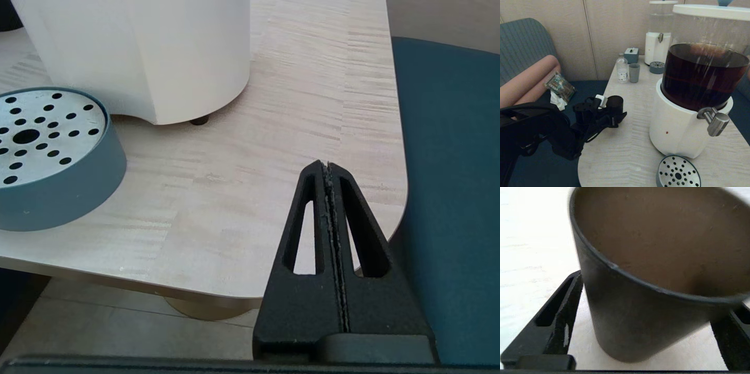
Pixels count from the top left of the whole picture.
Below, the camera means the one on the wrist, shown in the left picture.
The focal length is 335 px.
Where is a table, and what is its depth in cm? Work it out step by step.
Position in the image: (282, 144)
Edge pixels: (3, 267), (395, 82)
Apparent span = sqrt((395 - 3)**2 + (267 - 82)**2) = 433 px
Actual span ~ 42.4 cm
Distance = focal length * actual span / apparent span = 335 * 42.4 / 433 = 32.8 cm
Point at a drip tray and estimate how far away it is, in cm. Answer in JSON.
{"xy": [31, 156], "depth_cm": 24.5}
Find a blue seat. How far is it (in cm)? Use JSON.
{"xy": [490, 208], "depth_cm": 67.0}
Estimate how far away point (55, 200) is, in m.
0.244
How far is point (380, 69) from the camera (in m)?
0.439
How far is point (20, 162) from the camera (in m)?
0.239
